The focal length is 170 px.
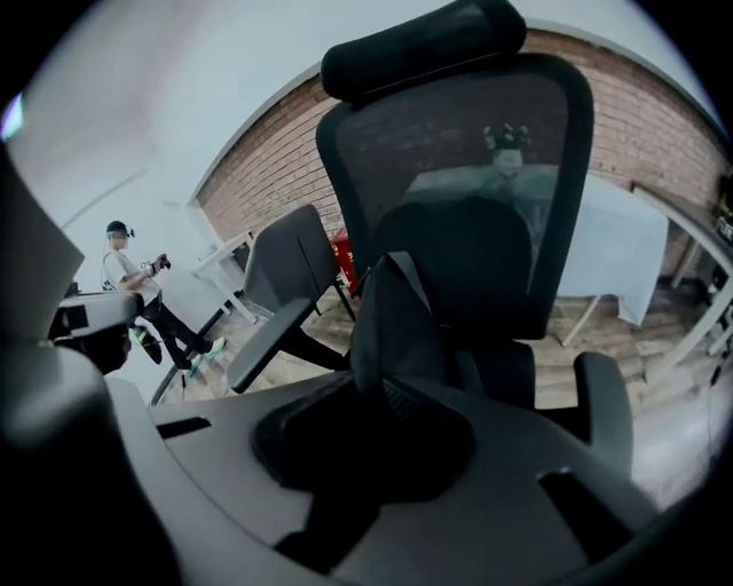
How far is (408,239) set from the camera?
0.33 m

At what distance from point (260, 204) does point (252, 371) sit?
1436 millimetres

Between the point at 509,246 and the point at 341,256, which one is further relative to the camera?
the point at 341,256

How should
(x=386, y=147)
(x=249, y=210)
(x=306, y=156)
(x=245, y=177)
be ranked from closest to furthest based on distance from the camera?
(x=386, y=147) < (x=306, y=156) < (x=245, y=177) < (x=249, y=210)

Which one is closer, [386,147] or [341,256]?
[386,147]

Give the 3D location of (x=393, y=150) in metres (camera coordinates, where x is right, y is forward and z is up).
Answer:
(0.048, 0.267, 0.257)

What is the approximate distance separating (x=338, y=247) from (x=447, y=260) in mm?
811

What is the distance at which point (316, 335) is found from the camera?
1.18 metres

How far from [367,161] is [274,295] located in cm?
48.5

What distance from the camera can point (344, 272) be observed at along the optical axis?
47.56 inches

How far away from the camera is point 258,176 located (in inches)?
40.71

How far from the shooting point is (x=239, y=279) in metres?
2.08

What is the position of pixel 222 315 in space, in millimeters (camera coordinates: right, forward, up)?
(-2004, 1982, -358)

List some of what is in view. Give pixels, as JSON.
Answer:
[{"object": "person", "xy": [126, 275]}, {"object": "dark bag", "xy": [395, 326]}]

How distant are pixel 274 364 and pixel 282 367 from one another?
94 mm

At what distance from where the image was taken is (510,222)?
0.22m

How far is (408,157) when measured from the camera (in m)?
0.26

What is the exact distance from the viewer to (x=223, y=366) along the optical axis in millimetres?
1232
